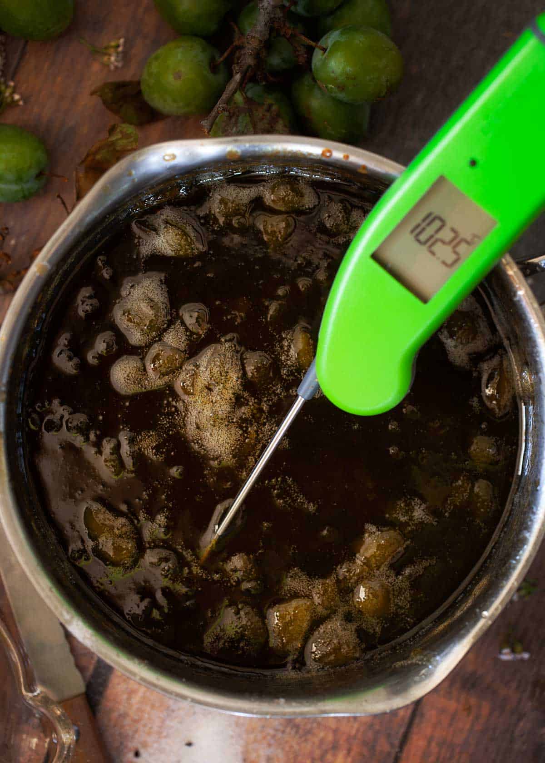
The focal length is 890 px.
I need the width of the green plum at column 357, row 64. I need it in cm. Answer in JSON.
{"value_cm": 3.6}
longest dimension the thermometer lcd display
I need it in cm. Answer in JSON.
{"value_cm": 3.5}
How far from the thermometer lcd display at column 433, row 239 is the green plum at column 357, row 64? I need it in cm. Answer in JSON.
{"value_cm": 9.5}
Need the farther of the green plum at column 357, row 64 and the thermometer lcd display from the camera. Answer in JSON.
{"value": "green plum"}
